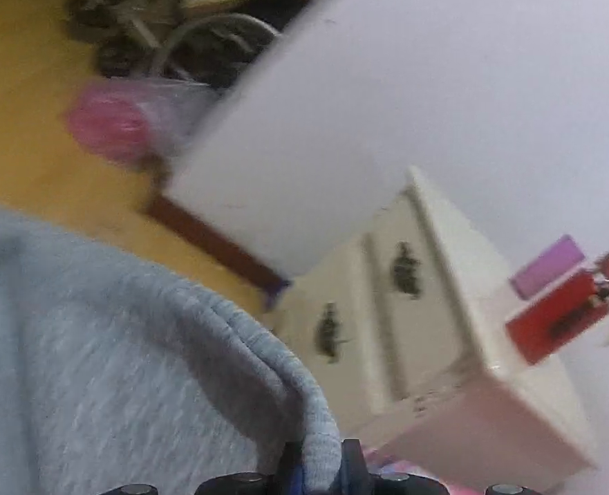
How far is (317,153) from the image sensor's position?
122.7cm

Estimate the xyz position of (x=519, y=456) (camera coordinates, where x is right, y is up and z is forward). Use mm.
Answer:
(345, -325, 739)

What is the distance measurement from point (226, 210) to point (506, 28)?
802 mm

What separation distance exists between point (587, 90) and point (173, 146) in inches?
41.69

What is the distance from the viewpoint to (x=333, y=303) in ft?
3.34

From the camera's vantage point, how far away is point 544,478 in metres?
0.78

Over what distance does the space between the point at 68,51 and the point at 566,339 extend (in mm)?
1673

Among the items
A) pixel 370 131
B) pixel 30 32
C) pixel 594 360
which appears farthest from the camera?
pixel 30 32

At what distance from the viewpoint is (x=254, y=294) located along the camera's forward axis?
1373mm

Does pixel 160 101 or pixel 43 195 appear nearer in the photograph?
pixel 43 195

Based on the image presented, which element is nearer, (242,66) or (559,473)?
(559,473)

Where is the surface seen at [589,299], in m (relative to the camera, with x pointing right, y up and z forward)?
(0.411, -0.062, 0.677)

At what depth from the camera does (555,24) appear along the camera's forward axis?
1.03 meters

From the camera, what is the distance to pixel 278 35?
53.13 inches

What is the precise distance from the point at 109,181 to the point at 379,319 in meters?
0.78

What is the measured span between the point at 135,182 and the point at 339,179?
0.54m

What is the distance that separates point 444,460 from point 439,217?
441 millimetres

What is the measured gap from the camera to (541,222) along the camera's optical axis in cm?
128.4

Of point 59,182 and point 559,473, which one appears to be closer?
point 559,473

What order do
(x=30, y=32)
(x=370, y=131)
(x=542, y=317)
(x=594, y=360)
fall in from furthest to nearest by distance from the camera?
(x=30, y=32), (x=370, y=131), (x=594, y=360), (x=542, y=317)

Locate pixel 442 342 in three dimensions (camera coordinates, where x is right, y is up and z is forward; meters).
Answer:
(0.200, -0.135, 0.737)

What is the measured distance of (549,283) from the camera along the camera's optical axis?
3.341 feet

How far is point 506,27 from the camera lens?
105.0 cm
